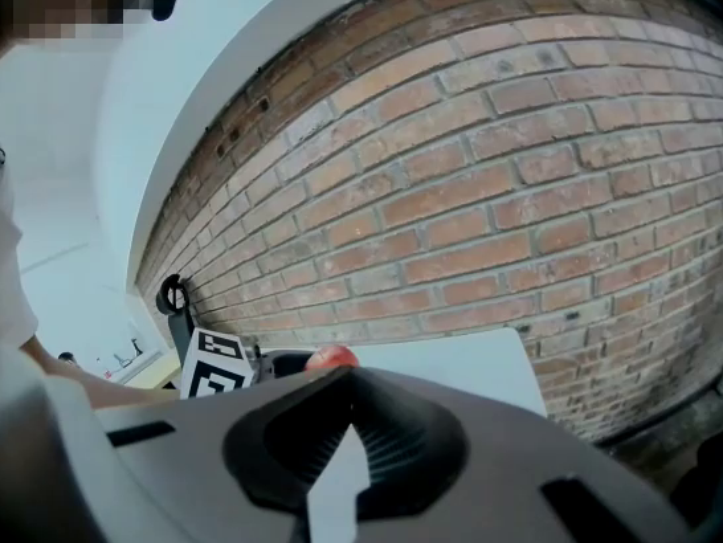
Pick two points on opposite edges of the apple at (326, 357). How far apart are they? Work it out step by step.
Real size ≈ 6.5 cm
Endpoints: (309, 360), (355, 354)
Size in pixels = √((355 − 309)² + (360 − 354)²) = 46 px
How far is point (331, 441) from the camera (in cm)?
8.7
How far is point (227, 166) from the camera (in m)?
0.43
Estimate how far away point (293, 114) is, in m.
0.33
